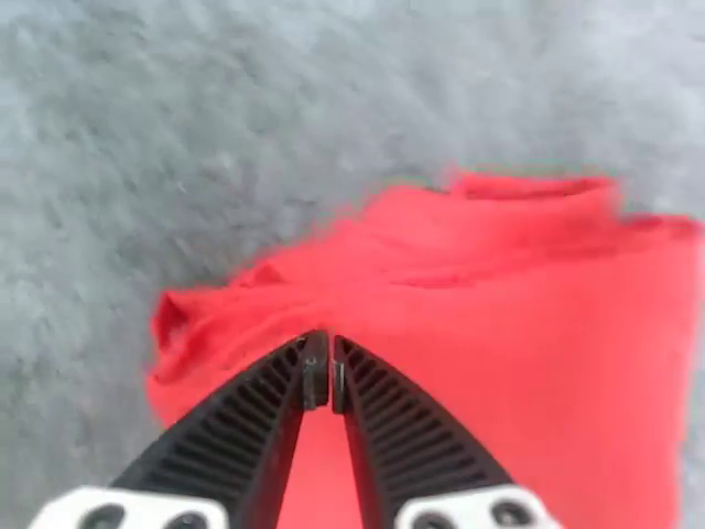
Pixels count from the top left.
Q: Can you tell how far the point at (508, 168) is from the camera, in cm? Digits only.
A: 14.7
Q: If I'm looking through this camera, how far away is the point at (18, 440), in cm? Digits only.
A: 16.4
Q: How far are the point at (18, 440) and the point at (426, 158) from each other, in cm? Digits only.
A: 16.1
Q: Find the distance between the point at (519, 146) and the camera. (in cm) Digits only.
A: 14.5
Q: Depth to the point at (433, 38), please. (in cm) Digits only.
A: 13.4
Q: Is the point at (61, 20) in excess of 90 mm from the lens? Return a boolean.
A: true
